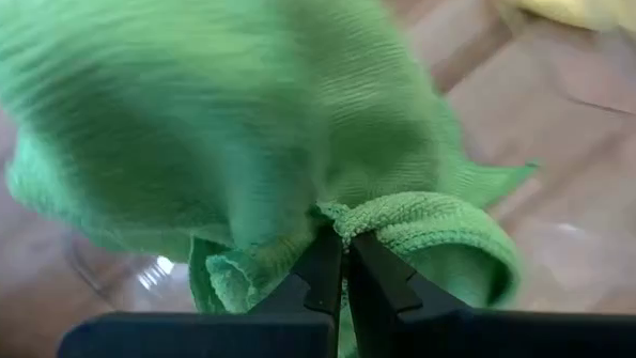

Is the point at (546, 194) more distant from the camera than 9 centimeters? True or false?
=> True
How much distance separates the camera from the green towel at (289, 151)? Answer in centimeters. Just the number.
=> 10.2
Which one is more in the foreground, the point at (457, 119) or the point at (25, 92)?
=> point at (25, 92)
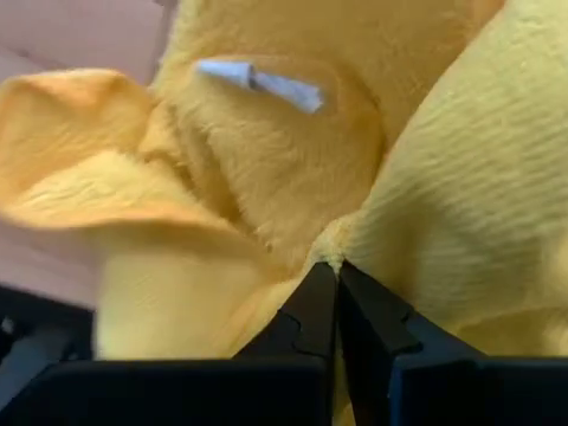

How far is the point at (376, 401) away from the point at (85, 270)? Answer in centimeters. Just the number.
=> 22.5
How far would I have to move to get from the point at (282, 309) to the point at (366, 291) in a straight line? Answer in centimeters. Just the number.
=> 2.0
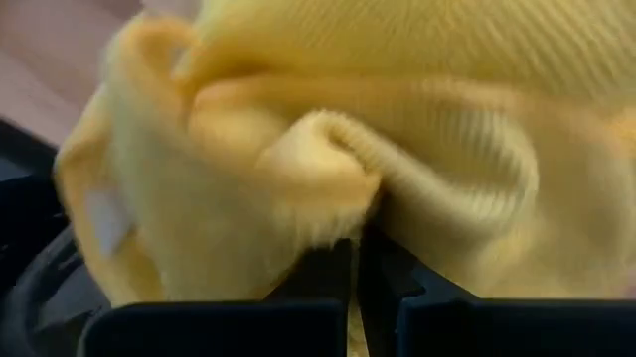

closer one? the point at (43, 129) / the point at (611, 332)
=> point at (611, 332)
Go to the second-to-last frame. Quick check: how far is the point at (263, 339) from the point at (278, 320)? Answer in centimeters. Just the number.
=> 0.7
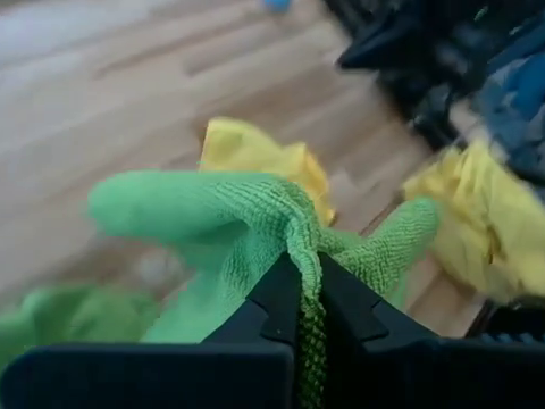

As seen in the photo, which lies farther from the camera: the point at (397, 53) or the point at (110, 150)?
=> point at (110, 150)
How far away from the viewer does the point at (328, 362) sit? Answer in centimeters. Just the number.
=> 7.8
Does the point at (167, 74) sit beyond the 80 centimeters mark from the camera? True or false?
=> False
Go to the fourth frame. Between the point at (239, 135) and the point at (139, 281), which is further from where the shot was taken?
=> point at (239, 135)
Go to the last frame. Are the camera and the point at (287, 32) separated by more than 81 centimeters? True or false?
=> False
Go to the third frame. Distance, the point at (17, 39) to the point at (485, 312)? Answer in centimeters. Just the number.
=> 23.2
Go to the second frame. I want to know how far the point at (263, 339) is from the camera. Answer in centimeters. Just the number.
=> 6.5
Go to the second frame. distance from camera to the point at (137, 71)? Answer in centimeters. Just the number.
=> 20.7
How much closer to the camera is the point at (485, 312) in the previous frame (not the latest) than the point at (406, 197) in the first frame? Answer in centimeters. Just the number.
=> 7.8
